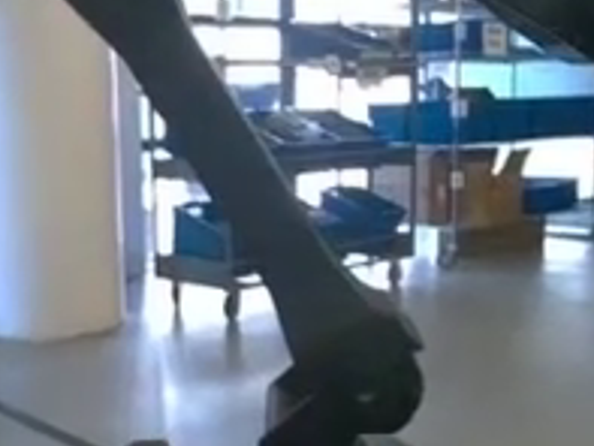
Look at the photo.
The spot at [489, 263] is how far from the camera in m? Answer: 5.80 metres
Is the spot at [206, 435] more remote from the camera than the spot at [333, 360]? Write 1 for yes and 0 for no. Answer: 1
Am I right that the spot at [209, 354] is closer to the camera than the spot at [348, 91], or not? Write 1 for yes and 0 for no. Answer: 1
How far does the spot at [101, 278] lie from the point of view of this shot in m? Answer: 4.38 metres
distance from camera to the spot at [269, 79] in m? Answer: 5.27 metres
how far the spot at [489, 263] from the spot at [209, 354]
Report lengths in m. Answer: 2.18 metres
